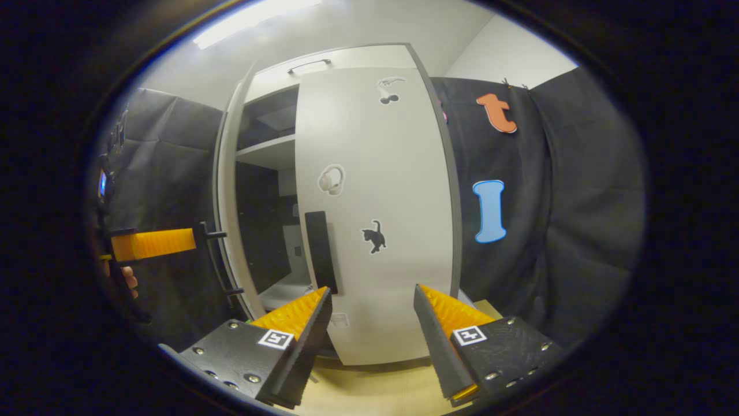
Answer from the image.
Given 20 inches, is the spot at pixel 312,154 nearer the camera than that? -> Yes.
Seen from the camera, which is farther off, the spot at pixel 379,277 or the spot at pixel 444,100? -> The spot at pixel 444,100.
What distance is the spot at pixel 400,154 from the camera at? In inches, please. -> 11.2 inches.
